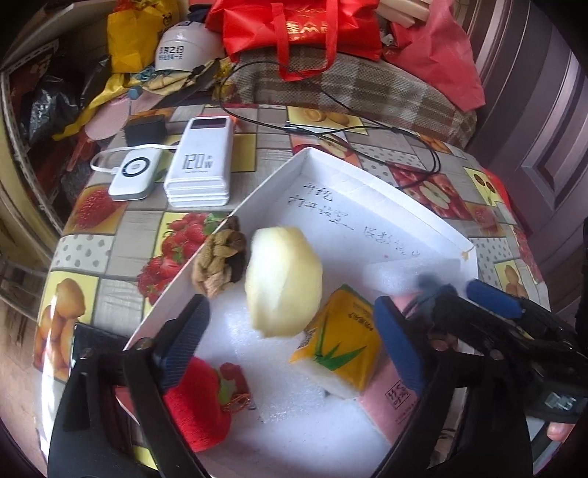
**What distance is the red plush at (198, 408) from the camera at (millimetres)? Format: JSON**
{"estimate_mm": 85}

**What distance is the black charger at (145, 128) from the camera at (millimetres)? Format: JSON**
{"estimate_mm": 257}

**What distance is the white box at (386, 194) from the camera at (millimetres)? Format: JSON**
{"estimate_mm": 238}

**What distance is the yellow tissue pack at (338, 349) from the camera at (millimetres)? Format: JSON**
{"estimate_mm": 127}

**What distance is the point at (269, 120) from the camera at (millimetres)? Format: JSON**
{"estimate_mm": 353}

